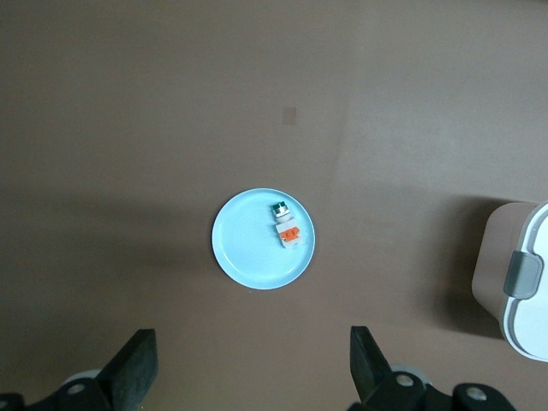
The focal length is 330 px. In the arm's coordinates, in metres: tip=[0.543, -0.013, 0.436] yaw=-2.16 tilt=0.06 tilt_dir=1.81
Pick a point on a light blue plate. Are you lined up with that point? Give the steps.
Light blue plate: pixel (250, 252)
Going straight down, the gripper lands at: (281, 213)
Offset right in the image ≈ -0.060 m
Offset up in the image ≈ -0.075 m
Image right, in the arm's axes = (cos(yaw), sin(yaw)) = (cos(-2.16), sin(-2.16)) = (-0.556, -0.831)
Image up, in the arm's axes = (-sin(yaw), cos(yaw)) = (0.831, -0.556)
Move = offset right × image right + offset up × image up = -0.060 × (-0.556, -0.831) + (-0.075) × (0.831, -0.556) = (-0.029, 0.092) m
Target = tip + move = (0.543, -0.013) + (-0.029, 0.092) = (0.514, 0.079) m
Distance to move = √((-0.029)² + 0.092²) = 0.096 m
Lined up (within 0.02 m)? 0.096 ≥ 0.02, so no
